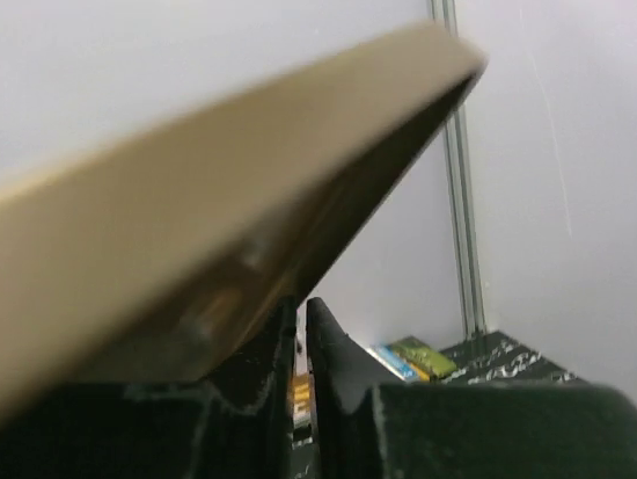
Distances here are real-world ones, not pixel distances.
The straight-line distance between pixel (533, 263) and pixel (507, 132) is 20.9 centimetres.
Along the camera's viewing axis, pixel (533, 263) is 72.6 centimetres out.
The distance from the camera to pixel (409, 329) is 88.4 centimetres.
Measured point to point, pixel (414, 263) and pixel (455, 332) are 18.1 centimetres apart.
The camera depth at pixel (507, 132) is 69.9 centimetres.
